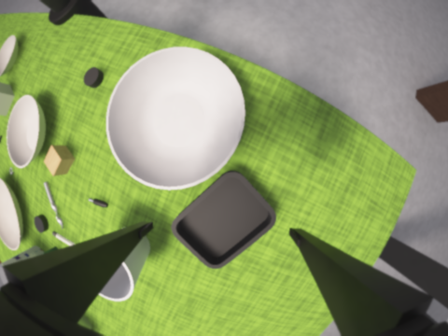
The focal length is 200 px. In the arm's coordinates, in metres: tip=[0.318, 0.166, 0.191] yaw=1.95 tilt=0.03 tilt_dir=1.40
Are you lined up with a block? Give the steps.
Block: at (59, 159)
Where the gripper would land: (224, 195)
Offset right in the picture ≈ -0.239 m
Offset up in the picture ≈ 0.041 m
Picture right, in the arm's axes = (cos(yaw), sin(yaw)) = (cos(1.95), sin(1.95)) = (-0.370, 0.929)
Picture up, in the arm's axes = (-sin(yaw), cos(yaw)) = (-0.929, -0.370)
Move = offset right * picture right + offset up * picture up = -0.239 * (-0.370, 0.929) + 0.041 * (-0.929, -0.370) = (0.050, -0.237) m
Goal = tip + move = (0.318, 0.166) + (0.050, -0.237) = (0.368, -0.071) m
Distance to move = sqrt(0.050^2 + (-0.237)^2) = 0.242 m
Lined up (within 0.02 m)? 0.242 >= 0.02, so no
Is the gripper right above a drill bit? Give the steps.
Drill bit: at (53, 203)
Where the gripper would land: (224, 195)
Offset right in the picture ≈ -0.293 m
Offset up in the picture ≈ -0.034 m
Picture right, in the arm's axes = (cos(yaw), sin(yaw)) = (cos(1.95), sin(1.95)) = (-0.370, 0.929)
Picture up, in the arm's axes = (-sin(yaw), cos(yaw)) = (-0.929, -0.370)
Move = offset right * picture right + offset up * picture up = -0.293 * (-0.370, 0.929) + (-0.034) * (-0.929, -0.370) = (0.140, -0.260) m
Goal = tip + move = (0.318, 0.166) + (0.140, -0.260) = (0.458, -0.094) m
Distance to move = sqrt(0.140^2 + (-0.260)^2) = 0.295 m
Lined up (within 0.02 m)? 0.295 >= 0.02, so no
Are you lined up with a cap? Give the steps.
Cap: at (93, 77)
Where the gripper would land: (224, 195)
Offset right in the picture ≈ -0.195 m
Offset up in the picture ≈ 0.159 m
Picture right, in the arm's axes = (cos(yaw), sin(yaw)) = (cos(1.95), sin(1.95)) = (-0.370, 0.929)
Picture up, in the arm's axes = (-sin(yaw), cos(yaw)) = (-0.929, -0.370)
Move = offset right * picture right + offset up * picture up = -0.195 * (-0.370, 0.929) + 0.159 * (-0.929, -0.370) = (-0.076, -0.240) m
Goal = tip + move = (0.318, 0.166) + (-0.076, -0.240) = (0.242, -0.074) m
Distance to move = sqrt((-0.076)^2 + (-0.240)^2) = 0.252 m
Lined up (within 0.02 m)? 0.252 >= 0.02, so no
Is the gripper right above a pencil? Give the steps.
Pencil: at (62, 238)
Where the gripper would land: (224, 195)
Offset right in the picture ≈ -0.281 m
Offset up in the picture ≈ -0.096 m
Picture right, in the arm's axes = (cos(yaw), sin(yaw)) = (cos(1.95), sin(1.95)) = (-0.370, 0.929)
Picture up, in the arm's axes = (-sin(yaw), cos(yaw)) = (-0.929, -0.370)
Move = offset right * picture right + offset up * picture up = -0.281 * (-0.370, 0.929) + (-0.096) * (-0.929, -0.370) = (0.193, -0.226) m
Goal = tip + move = (0.318, 0.166) + (0.193, -0.226) = (0.511, -0.060) m
Distance to move = sqrt(0.193^2 + (-0.226)^2) = 0.297 m
Lined up (within 0.02 m)? 0.297 >= 0.02, so no
